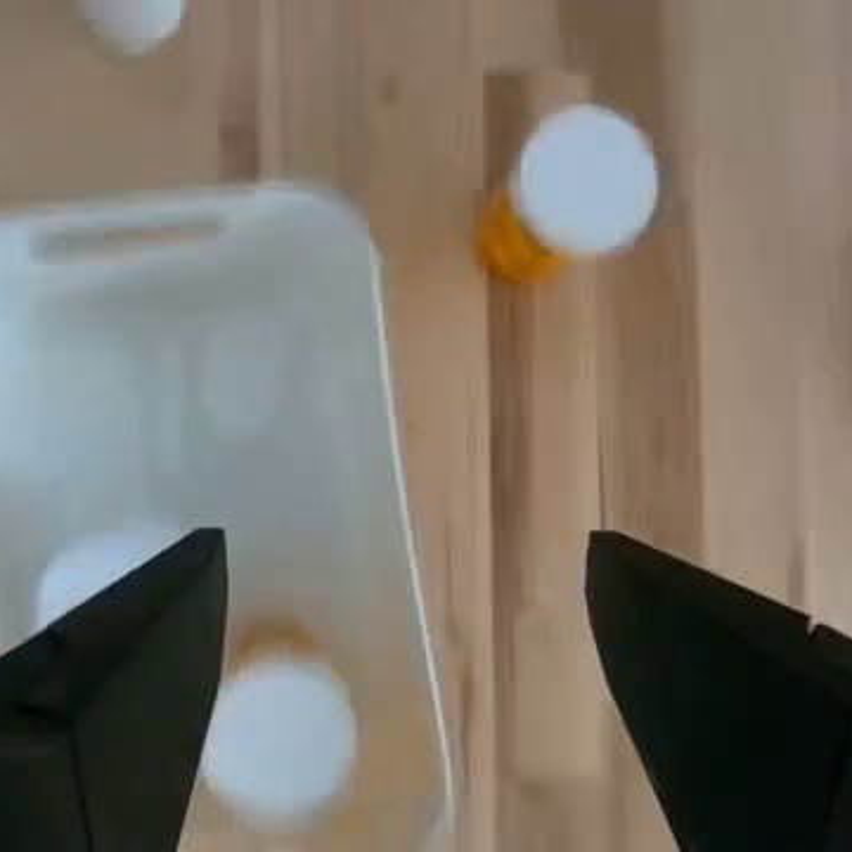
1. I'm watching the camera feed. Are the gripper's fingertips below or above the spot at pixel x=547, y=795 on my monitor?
above
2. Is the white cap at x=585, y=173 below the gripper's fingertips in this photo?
no
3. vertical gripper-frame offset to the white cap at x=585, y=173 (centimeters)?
4.6 cm up
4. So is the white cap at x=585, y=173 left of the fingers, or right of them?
right
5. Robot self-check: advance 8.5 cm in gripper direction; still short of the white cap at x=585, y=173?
yes
